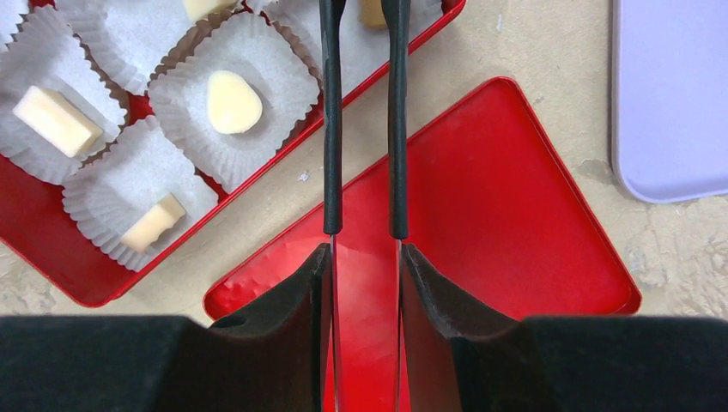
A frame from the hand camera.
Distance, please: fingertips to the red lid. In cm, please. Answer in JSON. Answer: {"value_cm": 14.3}
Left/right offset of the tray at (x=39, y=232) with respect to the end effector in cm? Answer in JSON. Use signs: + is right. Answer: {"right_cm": -17.4}
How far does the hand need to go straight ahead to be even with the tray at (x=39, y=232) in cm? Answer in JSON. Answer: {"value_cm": 3.2}
